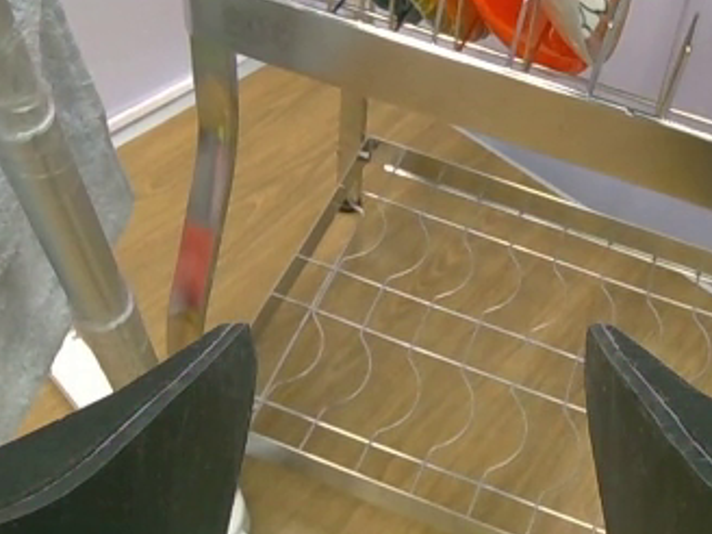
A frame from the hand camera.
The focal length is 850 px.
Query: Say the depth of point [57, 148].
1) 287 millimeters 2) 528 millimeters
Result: 1
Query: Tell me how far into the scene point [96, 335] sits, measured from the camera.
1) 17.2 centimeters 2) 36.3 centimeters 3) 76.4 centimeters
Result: 2
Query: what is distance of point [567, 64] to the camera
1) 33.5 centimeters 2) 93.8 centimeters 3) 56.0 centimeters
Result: 1
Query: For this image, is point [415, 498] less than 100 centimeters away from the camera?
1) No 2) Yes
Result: 2
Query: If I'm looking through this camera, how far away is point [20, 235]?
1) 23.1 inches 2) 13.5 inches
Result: 2
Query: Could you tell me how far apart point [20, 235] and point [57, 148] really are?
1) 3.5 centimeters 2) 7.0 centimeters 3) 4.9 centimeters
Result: 2
